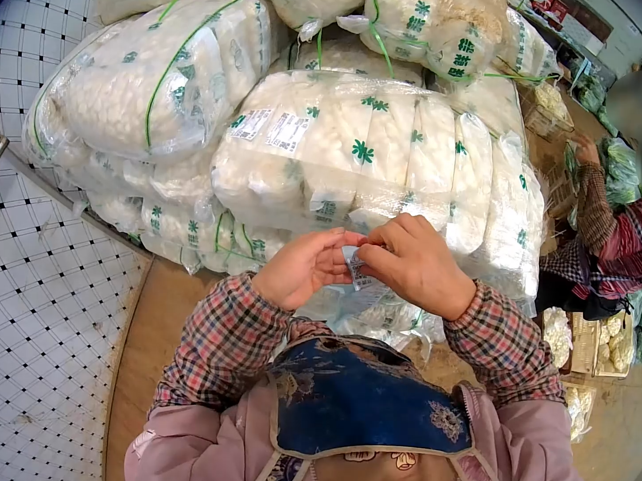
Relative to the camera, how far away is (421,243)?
0.238 meters

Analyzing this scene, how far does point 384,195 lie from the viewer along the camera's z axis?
1.164 feet

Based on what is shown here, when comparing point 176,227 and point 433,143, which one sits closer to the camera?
point 433,143

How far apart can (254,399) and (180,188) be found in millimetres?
357

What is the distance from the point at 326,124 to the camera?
0.382m

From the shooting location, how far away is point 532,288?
362mm

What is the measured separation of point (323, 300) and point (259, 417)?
0.753m

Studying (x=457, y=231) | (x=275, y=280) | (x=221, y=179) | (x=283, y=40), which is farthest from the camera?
(x=283, y=40)

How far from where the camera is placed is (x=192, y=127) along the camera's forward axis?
336mm

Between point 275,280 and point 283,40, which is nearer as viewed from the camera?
point 275,280

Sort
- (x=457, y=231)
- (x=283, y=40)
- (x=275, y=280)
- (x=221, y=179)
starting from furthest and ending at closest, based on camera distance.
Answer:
(x=283, y=40) → (x=221, y=179) → (x=457, y=231) → (x=275, y=280)

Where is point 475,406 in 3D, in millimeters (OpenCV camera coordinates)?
(163, 171, 213)

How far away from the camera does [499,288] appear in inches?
16.18

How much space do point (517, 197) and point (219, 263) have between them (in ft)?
2.774

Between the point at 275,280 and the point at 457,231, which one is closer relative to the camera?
the point at 275,280

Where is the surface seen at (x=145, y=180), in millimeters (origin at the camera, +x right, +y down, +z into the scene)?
(-318, -115, 414)

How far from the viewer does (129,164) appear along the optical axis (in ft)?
1.312

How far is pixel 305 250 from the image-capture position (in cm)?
24.7

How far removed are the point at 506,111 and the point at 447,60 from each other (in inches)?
9.47

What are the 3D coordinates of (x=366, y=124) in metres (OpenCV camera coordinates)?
(0.067, -0.178, 0.386)

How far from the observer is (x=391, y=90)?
0.396 metres

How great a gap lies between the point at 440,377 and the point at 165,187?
1344 mm

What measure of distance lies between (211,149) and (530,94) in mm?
2584
